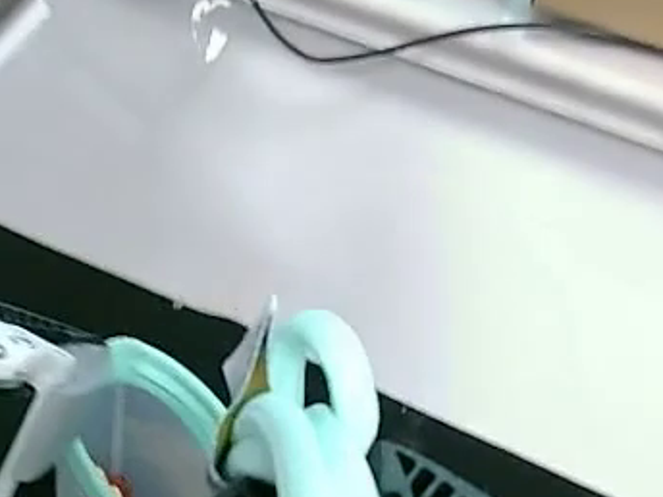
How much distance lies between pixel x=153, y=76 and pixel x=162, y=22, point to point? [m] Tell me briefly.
As the crow flies, pixel x=153, y=76 to pixel x=162, y=22 is 0.040 m.
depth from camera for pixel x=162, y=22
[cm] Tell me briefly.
Pixel x=162, y=22 lies at roughly 50.9 cm from the camera.
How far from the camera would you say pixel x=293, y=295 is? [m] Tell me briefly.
The camera is separated from pixel x=293, y=295 by 0.568 m.
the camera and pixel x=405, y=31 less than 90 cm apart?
yes
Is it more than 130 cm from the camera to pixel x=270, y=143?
no
